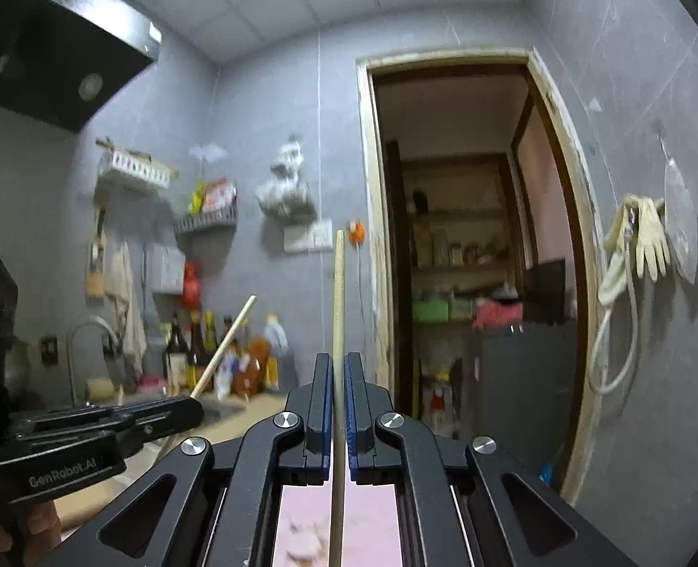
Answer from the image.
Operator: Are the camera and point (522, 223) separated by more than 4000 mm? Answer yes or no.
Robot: No.
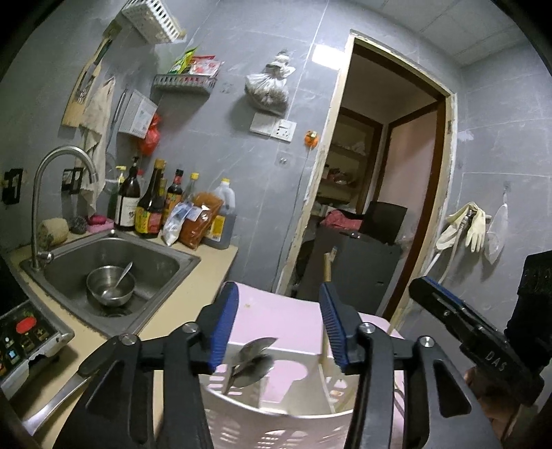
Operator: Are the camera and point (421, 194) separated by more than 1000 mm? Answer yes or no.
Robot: Yes.
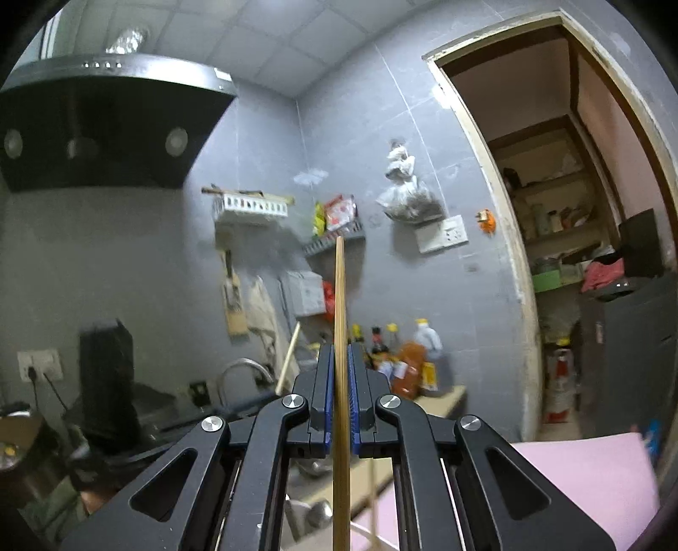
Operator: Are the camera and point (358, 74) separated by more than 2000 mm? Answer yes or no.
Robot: No.
